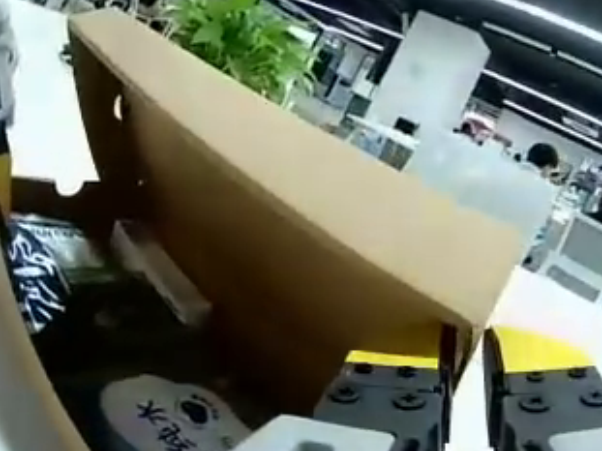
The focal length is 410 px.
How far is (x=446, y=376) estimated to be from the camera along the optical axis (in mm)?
81

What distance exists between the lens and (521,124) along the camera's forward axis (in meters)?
3.90

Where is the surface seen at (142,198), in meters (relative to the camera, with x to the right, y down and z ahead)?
(-0.141, -0.016, 0.339)

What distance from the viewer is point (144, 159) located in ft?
1.06

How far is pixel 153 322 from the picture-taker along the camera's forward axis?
25.8 centimetres

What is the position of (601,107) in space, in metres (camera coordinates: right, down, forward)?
(3.220, -1.227, 3.417)

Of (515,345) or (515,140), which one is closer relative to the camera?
(515,345)

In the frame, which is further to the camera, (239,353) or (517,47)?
(517,47)

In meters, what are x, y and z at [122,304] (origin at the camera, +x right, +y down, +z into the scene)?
(-0.123, 0.056, 0.254)

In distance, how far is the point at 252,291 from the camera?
0.26 metres

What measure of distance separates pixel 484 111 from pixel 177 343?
181.55 inches

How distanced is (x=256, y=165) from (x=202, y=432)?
14.6cm

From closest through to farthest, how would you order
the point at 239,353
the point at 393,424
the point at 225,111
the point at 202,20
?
the point at 393,424 → the point at 225,111 → the point at 239,353 → the point at 202,20

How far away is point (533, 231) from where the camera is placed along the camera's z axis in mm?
1014

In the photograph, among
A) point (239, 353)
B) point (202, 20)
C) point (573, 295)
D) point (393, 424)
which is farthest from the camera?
point (573, 295)

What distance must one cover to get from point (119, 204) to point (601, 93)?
4779mm

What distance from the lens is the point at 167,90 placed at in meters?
0.15

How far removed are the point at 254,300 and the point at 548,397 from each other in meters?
0.21

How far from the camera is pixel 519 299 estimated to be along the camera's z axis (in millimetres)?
735

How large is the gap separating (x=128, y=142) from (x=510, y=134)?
448.0cm

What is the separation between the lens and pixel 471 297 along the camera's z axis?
0.300 feet

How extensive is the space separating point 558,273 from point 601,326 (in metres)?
1.80

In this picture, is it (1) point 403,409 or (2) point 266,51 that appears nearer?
(1) point 403,409
